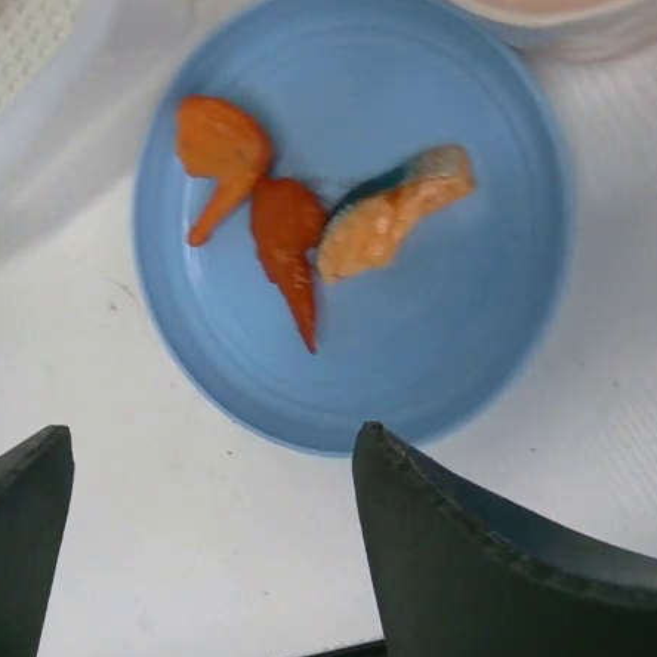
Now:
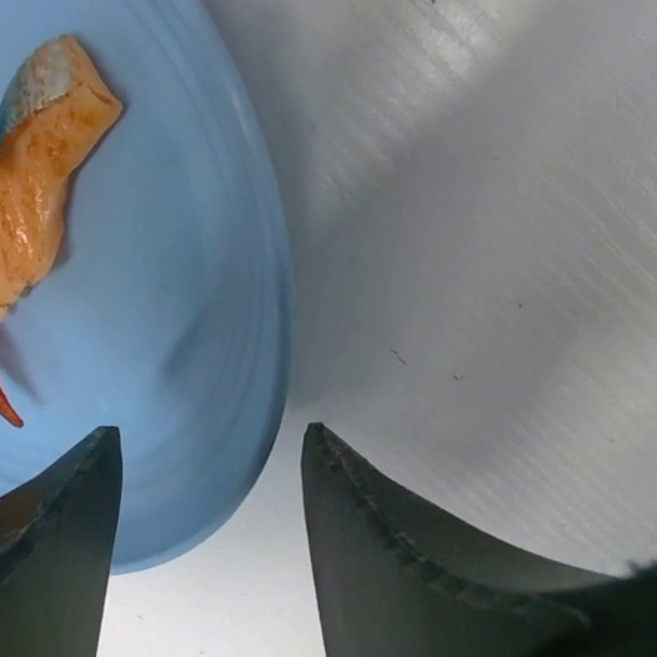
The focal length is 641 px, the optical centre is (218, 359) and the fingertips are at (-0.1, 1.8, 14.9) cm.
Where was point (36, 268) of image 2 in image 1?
[379, 261]
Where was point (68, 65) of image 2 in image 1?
[458, 162]
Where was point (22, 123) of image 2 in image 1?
[415, 182]
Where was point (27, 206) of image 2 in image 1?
[392, 226]
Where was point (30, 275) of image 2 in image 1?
[373, 263]
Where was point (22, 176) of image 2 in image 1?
[398, 210]
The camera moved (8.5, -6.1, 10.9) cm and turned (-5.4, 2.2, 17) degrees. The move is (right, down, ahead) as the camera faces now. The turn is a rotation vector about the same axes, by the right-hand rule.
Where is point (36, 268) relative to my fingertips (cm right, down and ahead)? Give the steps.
Same point in image 1: (379, 261)
Lens distortion: small
With the camera's turn undone = (379, 261) rotated by (5.4, -2.2, -17) degrees = (312, 160)
Disparity in x = 312 - 36 = 276 px
Pixels from centre = 312 - 218 = 94 px
Depth = (focal length * move right - pixels from centre * move ahead) / disparity = (641 * 8.5 - 94 * 10.9) / 276 = (5448.5 - 1024.6) / 276 = 4423.9 / 276 = 16.0 cm
Right of the camera = (x - centre x) * depth / focal length = (36 - 218) * 16.0 / 641 = -4.5 cm
Down from the camera = (y - centre y) * depth / focal length = (268 - 359) * 16.0 / 641 = -2.3 cm
Offset = (right, down, depth) - fingertips = (-4.5, -2.3, 16.0) - (-0.1, 1.8, 14.9) = (-4.4, -4.1, 1.1) cm
Would closing now pinch that exact spot? no
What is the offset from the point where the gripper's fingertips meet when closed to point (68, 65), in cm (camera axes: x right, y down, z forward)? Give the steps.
Same point in image 1: (458, 162)
Lens distortion: small
With the camera's turn undone = (458, 162) rotated by (5.4, -2.2, -17) degrees = (361, 37)
Disparity in x = 361 - 68 = 293 px
Pixels from centre = 361 - 218 = 143 px
Depth = (focal length * move right - pixels from centre * move ahead) / disparity = (641 * 8.5 - 143 * 10.9) / 293 = (5448.5 - 1558.7) / 293 = 3889.8 / 293 = 13.3 cm
Right of the camera = (x - centre x) * depth / focal length = (68 - 218) * 13.3 / 641 = -3.1 cm
Down from the camera = (y - centre y) * depth / focal length = (65 - 359) * 13.3 / 641 = -6.1 cm
Offset = (right, down, depth) - fingertips = (-3.1, -6.1, 13.3) - (-0.1, 1.8, 14.9) = (-3.0, -7.9, -1.6) cm
Would closing now pinch that exact spot? no
